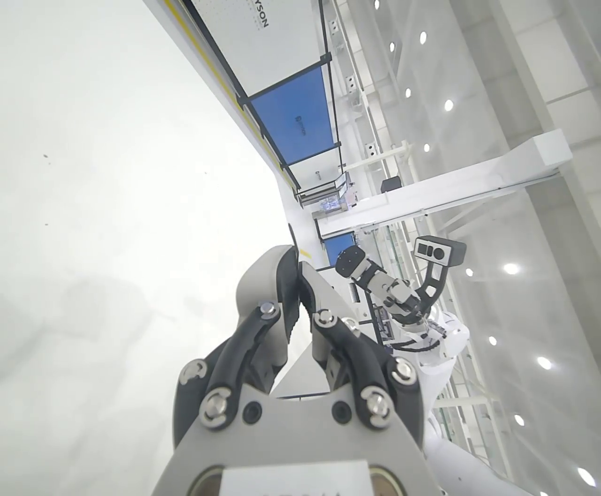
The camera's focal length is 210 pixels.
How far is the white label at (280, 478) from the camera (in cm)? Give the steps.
Physical span ≈ 3.6 cm
Edges: (222, 478), (369, 478)
Apparent span = 369 - 222 = 147 px
Depth = focal length * physical span / apparent span = 210 * 3.6 / 147 = 5.1 cm
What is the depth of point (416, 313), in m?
0.342
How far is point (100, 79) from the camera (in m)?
0.195
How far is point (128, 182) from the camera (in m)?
0.202
